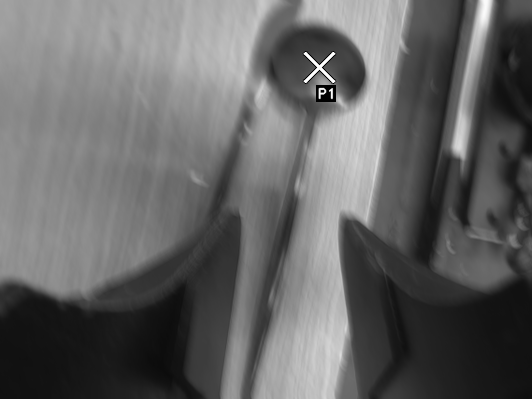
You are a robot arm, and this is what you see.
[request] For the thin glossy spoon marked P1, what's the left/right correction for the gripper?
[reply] Right: 1.5 cm.
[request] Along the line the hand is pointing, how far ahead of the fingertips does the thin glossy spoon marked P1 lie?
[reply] 8.2 cm.
